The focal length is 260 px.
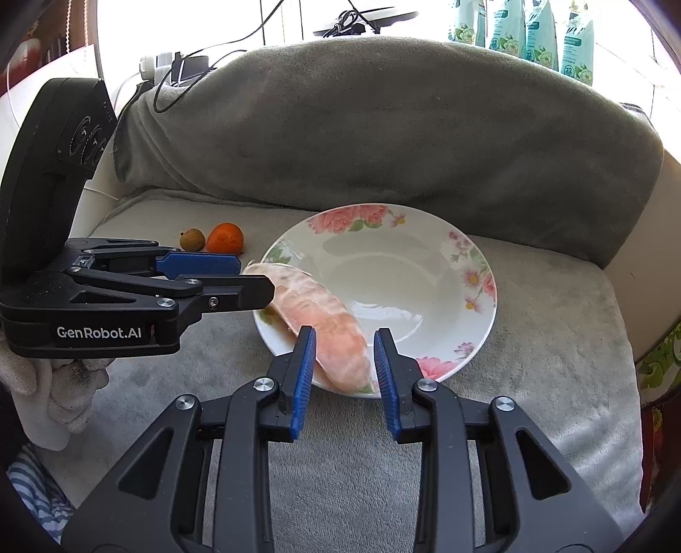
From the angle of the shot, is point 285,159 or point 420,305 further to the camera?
point 285,159

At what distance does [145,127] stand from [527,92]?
19.17 inches

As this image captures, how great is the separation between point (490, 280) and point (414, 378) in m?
0.13

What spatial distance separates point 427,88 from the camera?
17.2 centimetres

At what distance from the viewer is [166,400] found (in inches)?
5.72

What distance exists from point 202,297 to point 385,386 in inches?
3.29

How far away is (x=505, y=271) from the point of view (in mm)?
216

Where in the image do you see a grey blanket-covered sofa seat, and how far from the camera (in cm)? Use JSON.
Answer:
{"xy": [544, 374], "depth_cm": 14.1}

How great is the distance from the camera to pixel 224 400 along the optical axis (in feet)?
0.24

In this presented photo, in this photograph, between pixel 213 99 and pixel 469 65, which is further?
pixel 213 99

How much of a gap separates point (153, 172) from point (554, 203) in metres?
0.57

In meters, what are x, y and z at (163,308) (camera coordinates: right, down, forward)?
(-0.059, 0.013, 0.071)

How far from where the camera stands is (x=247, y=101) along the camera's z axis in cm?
21.2

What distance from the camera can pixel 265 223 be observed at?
29.3 cm

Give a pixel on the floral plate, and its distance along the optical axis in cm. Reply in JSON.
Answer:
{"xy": [480, 289], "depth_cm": 17.2}

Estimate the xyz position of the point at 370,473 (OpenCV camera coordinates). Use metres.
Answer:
(0.016, 0.115, 0.114)

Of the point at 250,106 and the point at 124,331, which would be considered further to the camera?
the point at 250,106

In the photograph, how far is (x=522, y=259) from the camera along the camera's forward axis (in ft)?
0.73

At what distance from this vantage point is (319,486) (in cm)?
11.0
